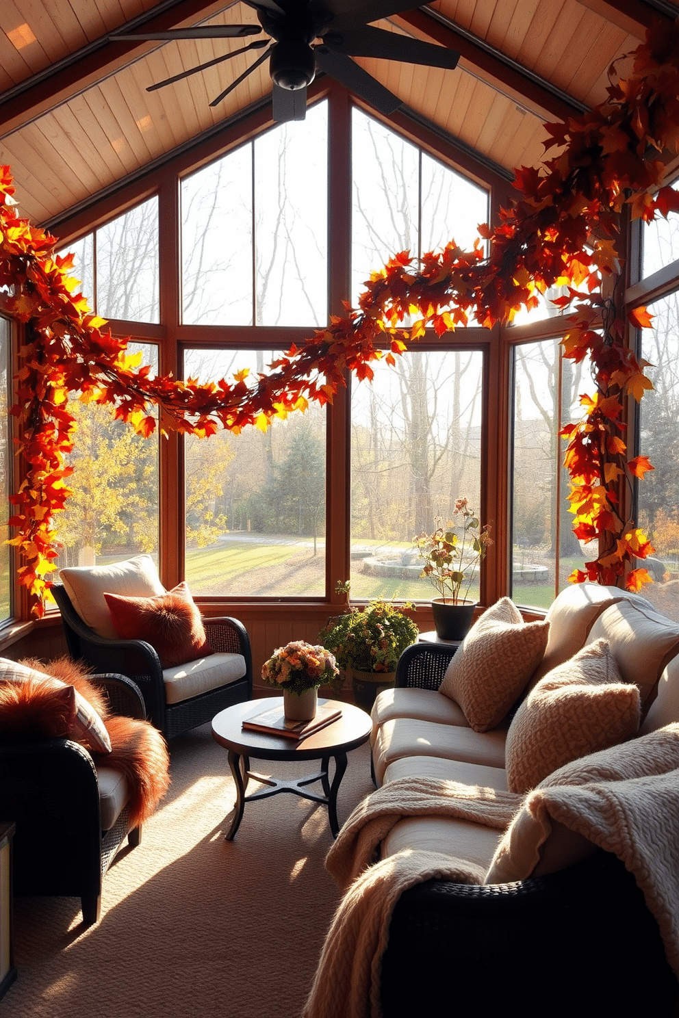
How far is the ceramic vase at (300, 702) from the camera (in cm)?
323.0
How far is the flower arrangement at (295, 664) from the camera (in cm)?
318.8
